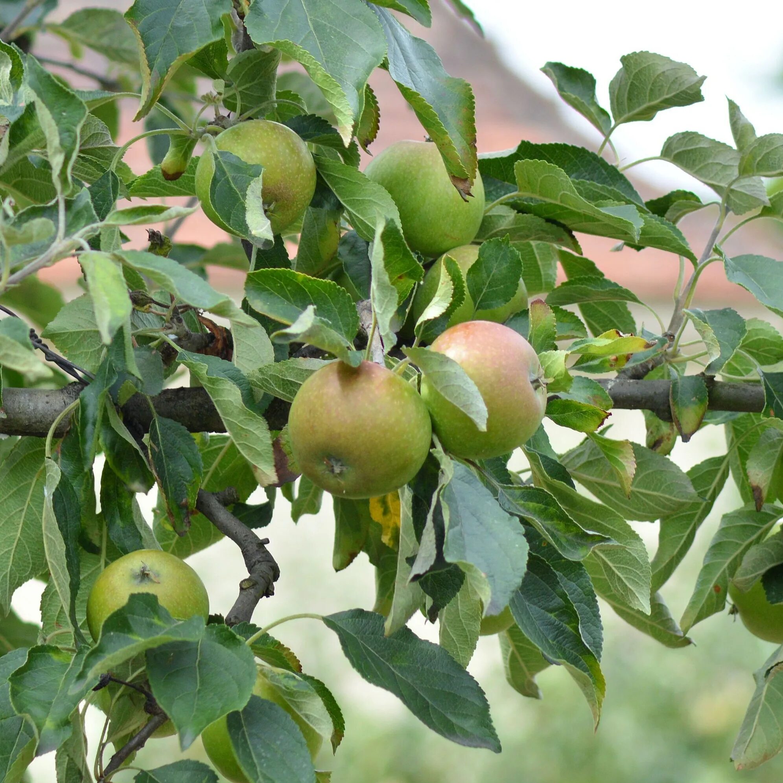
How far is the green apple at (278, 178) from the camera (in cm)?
172.9
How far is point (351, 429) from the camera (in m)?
1.638
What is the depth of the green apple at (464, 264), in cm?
175.1
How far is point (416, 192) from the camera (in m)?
1.763
